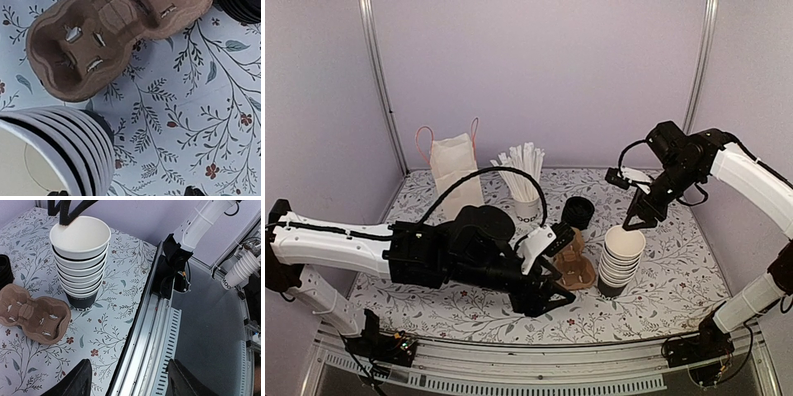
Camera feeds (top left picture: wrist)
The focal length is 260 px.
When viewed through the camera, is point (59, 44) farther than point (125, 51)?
Yes

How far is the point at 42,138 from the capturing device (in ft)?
0.33

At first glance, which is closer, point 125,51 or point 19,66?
point 125,51

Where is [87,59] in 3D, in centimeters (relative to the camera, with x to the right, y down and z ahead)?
(-5.1, -4.5, 30.2)

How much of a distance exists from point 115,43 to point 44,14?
0.279 ft

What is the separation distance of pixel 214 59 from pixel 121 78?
0.11m

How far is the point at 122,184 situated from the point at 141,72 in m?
0.14

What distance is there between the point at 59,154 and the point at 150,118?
0.21m

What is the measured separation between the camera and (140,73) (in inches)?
11.86

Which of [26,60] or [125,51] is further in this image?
[26,60]

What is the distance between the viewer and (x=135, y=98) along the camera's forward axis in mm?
303

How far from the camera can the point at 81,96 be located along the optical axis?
0.26m

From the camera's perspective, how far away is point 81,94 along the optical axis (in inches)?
10.27

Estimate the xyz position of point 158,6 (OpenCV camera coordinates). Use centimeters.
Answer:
(3.4, -10.8, 29.5)

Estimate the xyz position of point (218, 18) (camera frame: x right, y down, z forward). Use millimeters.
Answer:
(109, -96, 294)

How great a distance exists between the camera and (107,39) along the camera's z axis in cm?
28.4

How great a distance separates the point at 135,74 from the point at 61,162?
0.21 metres

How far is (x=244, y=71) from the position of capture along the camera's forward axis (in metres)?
0.30

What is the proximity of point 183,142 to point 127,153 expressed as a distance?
68 mm

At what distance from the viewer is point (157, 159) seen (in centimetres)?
30.5

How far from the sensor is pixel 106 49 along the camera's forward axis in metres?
0.30
